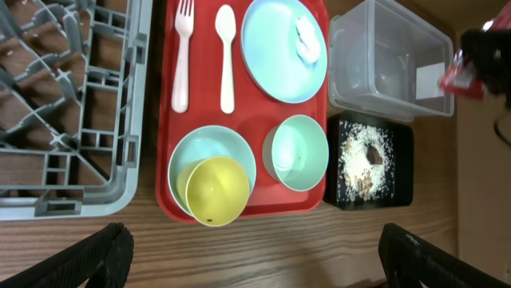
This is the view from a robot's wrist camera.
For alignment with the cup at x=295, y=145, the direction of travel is right.
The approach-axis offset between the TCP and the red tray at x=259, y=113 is thirty-three centimetres.
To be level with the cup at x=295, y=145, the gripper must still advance thirty-four centimetres.
